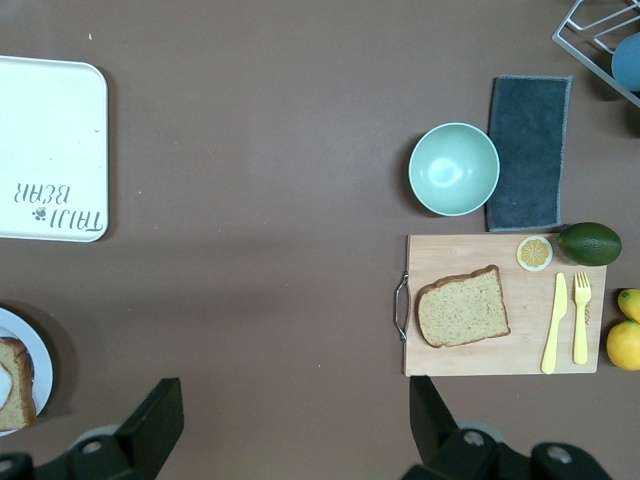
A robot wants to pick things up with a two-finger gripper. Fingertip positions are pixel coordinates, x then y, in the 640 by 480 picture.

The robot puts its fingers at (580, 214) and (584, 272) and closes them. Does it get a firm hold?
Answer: Yes

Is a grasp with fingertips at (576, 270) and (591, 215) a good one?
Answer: Yes

